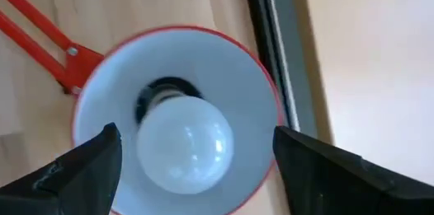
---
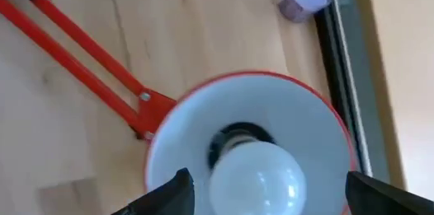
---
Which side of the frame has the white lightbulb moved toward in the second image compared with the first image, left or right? Right
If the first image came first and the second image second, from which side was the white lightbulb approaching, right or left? Left
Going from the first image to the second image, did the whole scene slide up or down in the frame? Down
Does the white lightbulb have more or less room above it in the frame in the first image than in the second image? Less
